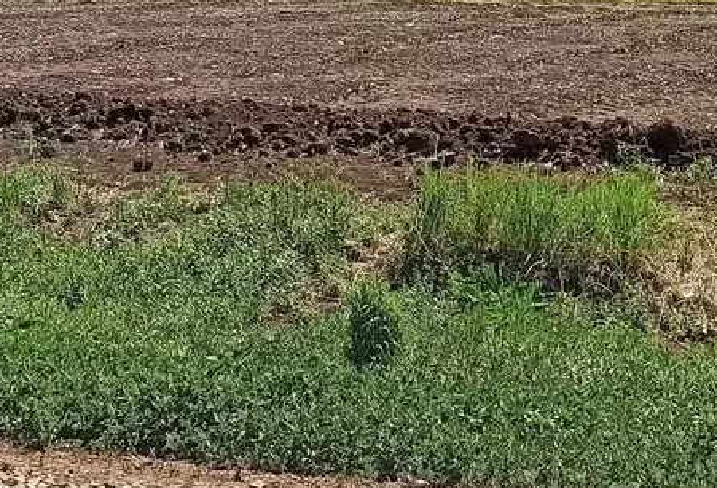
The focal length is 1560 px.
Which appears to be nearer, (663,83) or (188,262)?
(188,262)

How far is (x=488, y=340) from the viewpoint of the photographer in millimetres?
8077

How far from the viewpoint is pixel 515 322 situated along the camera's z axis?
8467 millimetres

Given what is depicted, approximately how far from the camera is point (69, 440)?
6.62 m

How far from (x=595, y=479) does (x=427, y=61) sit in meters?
14.8

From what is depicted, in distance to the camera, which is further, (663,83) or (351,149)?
(663,83)

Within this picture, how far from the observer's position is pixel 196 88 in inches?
682

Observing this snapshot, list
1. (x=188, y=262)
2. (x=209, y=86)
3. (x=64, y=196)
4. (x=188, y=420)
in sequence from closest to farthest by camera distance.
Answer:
(x=188, y=420) → (x=188, y=262) → (x=64, y=196) → (x=209, y=86)

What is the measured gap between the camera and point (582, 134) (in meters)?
14.4

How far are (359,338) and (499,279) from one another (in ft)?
6.21

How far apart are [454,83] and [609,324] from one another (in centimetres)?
985

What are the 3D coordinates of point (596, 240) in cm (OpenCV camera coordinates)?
(145, -3, 968)

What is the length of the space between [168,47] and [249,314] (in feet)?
44.6

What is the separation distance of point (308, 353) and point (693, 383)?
1.82 meters

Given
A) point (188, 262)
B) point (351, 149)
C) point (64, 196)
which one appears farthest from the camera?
point (351, 149)

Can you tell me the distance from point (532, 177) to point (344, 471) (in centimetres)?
455

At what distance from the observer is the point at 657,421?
22.4 ft

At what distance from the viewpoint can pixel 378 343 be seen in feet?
25.7

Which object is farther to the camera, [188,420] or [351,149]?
[351,149]

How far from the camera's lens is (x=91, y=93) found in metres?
16.4

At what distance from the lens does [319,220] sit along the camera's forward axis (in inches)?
409

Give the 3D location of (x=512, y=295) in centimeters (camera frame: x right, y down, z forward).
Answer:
(88, 29, 908)

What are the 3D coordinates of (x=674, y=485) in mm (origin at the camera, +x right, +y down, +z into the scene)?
(1219, 929, 6249)
